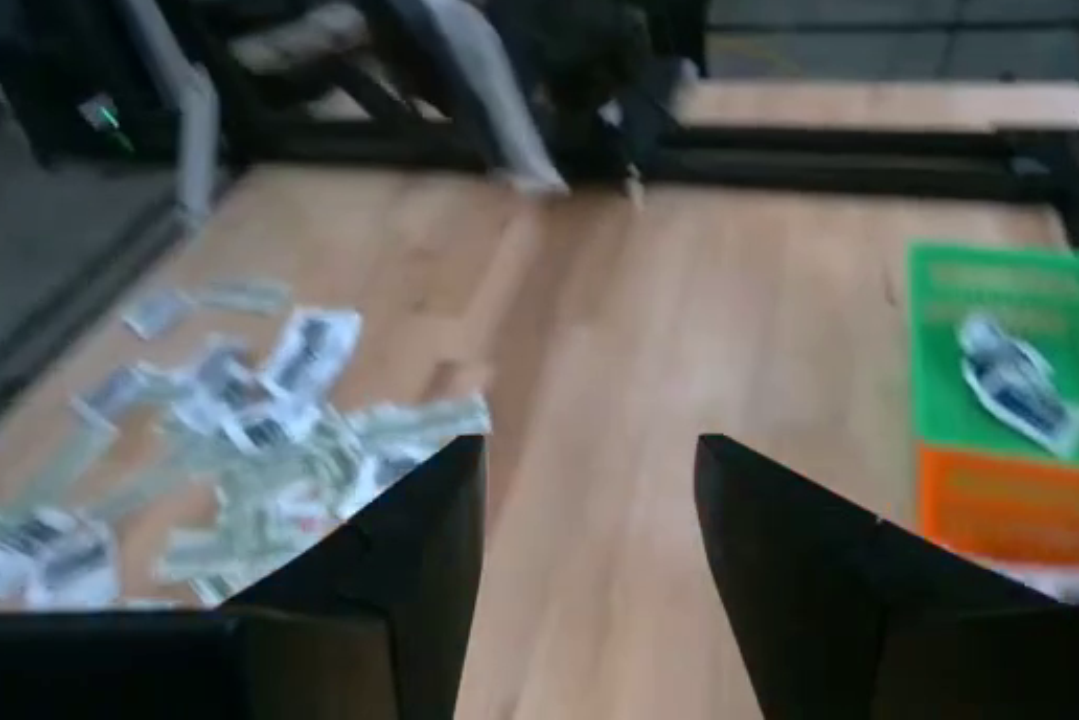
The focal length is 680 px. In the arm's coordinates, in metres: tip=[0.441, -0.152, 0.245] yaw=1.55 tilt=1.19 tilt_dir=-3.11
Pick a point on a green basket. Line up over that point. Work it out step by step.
Green basket: at (1069, 300)
Where the gripper would land: below the image
Offset right in the image ≈ 0.276 m
Offset up in the image ≈ 0.238 m
Image right, in the arm's axes = (cos(yaw), sin(yaw)) = (cos(1.55), sin(1.55)) = (0.021, 1.000)
Image up, in the arm's axes = (-sin(yaw), cos(yaw)) = (-1.000, 0.021)
Move = offset right × image right + offset up × image up = 0.276 × (0.021, 1.000) + 0.238 × (-1.000, 0.021) = (-0.232, 0.281) m
Target = tip + move = (0.441, -0.152) + (-0.232, 0.281) = (0.209, 0.129) m
Distance to move = √((-0.232)² + 0.281²) = 0.364 m
Lined up already (within 0.02 m)? 0.364 ≥ 0.02, so no
